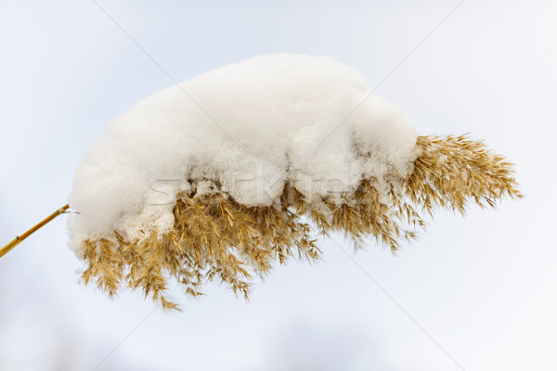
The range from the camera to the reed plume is 0.271 m.
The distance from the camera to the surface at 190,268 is 0.267 m.
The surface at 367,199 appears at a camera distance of 0.268 m.
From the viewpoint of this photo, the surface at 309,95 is 0.270 m away.
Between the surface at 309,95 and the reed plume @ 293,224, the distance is 0.065 m.
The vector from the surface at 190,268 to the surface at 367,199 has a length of 0.093 m.
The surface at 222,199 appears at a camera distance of 0.259 m.
